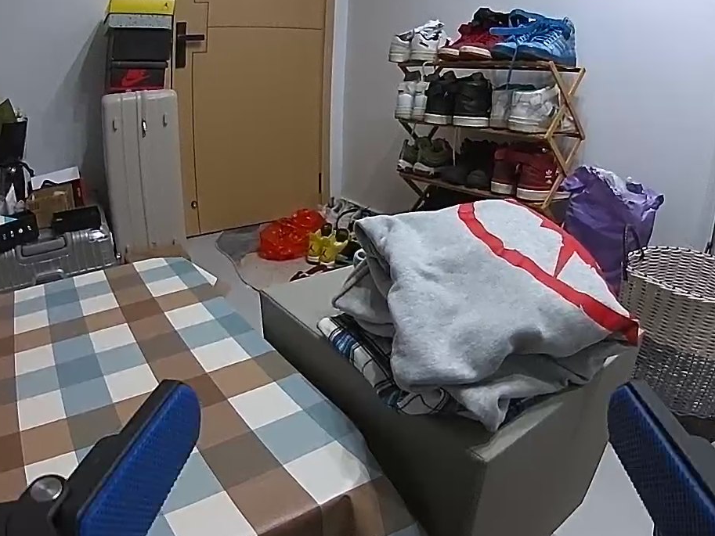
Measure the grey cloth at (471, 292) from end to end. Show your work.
Real size ≈ 22.2 cm
Opposite edges: (407, 213), (552, 392)
Size in pixels = √((552 − 407)² + (392 − 213)²) = 230 px
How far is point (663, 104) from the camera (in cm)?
118.4
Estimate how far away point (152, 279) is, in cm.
67.4
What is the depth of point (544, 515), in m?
0.533
